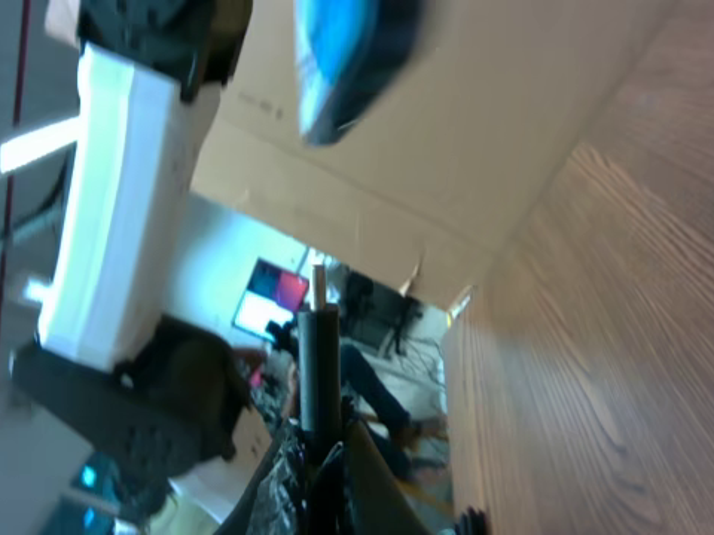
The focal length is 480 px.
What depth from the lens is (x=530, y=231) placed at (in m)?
0.75

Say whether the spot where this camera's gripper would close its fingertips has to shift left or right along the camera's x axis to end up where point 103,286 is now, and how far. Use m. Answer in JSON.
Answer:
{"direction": "left", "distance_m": 0.139}

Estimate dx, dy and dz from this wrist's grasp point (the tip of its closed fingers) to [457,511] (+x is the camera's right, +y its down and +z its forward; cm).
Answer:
(12.7, 26.7, 50.3)

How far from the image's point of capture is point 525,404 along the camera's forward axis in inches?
22.13

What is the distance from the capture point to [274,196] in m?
0.89

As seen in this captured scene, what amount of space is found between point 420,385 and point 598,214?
3.01 m

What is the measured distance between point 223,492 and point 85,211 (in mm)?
203

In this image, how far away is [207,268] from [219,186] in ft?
10.63

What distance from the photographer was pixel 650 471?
374 mm

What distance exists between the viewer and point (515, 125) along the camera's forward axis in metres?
0.75

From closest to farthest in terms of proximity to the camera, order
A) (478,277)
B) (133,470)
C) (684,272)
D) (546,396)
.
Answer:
(133,470) → (684,272) → (546,396) → (478,277)

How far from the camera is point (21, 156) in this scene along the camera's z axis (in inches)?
96.76

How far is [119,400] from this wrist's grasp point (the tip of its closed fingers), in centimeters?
23.6

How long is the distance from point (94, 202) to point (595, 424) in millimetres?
446

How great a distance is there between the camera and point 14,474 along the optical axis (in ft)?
13.22

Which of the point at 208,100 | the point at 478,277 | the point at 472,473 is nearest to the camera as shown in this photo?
the point at 208,100

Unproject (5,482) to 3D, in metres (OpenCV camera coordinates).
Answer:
(-3.000, 1.835, 3.956)

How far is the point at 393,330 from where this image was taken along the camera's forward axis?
12.656 feet

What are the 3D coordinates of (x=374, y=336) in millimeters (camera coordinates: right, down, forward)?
(134, 557, 3907)

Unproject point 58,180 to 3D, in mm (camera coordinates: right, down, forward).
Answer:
(-2245, -655, 3513)

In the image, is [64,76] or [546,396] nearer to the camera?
[546,396]

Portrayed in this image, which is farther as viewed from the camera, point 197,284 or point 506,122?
point 197,284

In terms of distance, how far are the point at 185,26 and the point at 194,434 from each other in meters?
0.23

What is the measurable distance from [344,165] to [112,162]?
620mm

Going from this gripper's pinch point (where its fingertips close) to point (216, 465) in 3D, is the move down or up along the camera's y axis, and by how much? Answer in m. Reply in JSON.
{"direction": "down", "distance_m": 0.097}

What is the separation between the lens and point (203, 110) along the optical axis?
0.823ft

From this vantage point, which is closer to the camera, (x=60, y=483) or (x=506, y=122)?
(x=506, y=122)
